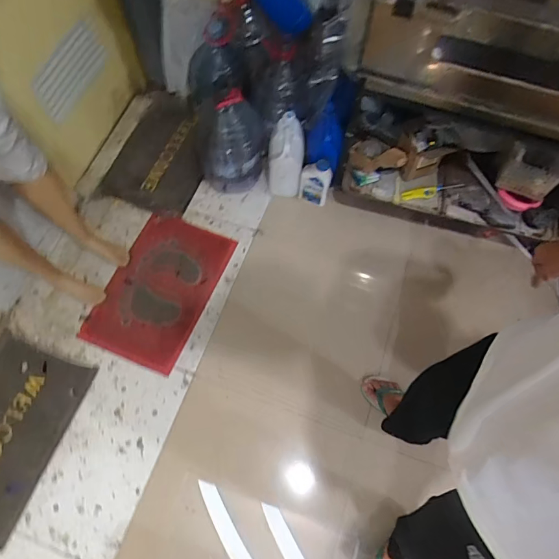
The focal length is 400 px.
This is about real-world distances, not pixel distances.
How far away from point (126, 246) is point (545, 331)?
1395 mm

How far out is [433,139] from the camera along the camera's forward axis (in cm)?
146.2

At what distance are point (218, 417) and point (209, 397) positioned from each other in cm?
7.7

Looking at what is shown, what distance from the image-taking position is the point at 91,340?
55.36 inches

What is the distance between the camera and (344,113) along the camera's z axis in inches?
58.64

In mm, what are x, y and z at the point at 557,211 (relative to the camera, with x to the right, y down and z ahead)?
(1026, -250, 1468)

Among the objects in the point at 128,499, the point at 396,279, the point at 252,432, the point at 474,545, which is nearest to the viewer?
the point at 474,545

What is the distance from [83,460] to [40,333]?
48.1 centimetres

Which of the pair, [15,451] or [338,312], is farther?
[338,312]

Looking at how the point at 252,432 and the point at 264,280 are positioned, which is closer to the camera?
the point at 252,432

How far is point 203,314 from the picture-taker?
1469 mm

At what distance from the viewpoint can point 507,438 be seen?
446mm

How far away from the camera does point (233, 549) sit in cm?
120.9

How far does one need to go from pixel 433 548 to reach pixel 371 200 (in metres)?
1.110

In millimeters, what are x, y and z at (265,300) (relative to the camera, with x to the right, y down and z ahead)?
(-55, 84, 1578)

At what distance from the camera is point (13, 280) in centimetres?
138.1

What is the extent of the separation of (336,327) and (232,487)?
71.6cm

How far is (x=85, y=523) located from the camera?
3.948 feet

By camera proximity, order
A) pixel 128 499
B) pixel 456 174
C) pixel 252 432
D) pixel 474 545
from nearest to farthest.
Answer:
pixel 474 545 < pixel 128 499 < pixel 252 432 < pixel 456 174

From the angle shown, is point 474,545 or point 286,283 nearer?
point 474,545

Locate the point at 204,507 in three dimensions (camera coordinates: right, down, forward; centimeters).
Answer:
(-23.6, 71.8, 125.4)

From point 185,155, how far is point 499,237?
135.0cm

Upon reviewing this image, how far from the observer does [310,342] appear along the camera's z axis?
5.269ft
